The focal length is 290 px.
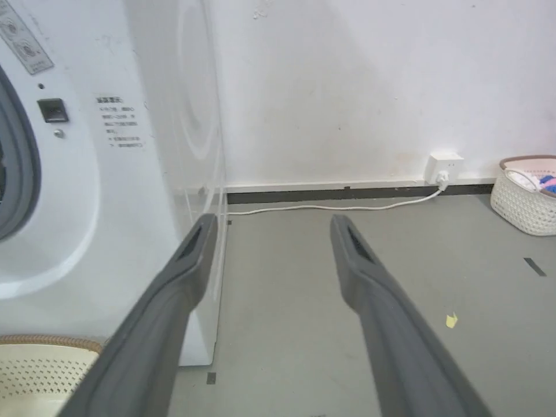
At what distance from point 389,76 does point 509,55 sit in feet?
1.062

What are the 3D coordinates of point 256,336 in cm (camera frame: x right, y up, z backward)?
(-4.4, -26.2, -57.5)

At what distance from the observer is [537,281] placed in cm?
69.1

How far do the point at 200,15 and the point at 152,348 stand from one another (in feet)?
1.954

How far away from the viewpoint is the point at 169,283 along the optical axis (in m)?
0.078

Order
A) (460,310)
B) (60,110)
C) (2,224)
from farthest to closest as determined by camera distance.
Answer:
(460,310)
(2,224)
(60,110)

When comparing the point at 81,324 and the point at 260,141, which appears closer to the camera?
the point at 81,324

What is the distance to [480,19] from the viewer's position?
0.692 metres

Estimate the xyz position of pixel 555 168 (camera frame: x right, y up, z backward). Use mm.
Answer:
(859, 123, -877)

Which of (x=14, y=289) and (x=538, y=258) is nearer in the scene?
(x=14, y=289)

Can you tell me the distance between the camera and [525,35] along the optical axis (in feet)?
2.358

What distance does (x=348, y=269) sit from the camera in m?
0.086

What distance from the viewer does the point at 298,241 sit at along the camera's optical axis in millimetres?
796

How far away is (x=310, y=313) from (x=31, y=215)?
0.522 m

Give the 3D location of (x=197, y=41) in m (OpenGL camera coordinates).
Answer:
(-0.135, 0.282, -0.461)

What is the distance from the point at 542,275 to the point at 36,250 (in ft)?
3.416

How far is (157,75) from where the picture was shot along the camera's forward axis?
0.256m

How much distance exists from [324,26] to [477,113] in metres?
0.518

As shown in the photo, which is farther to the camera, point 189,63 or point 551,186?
point 551,186

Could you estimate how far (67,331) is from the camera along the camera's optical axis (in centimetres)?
41.1

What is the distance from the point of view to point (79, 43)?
0.203m

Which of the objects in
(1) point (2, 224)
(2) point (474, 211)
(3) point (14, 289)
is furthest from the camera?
(2) point (474, 211)

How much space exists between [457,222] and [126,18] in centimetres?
95.2
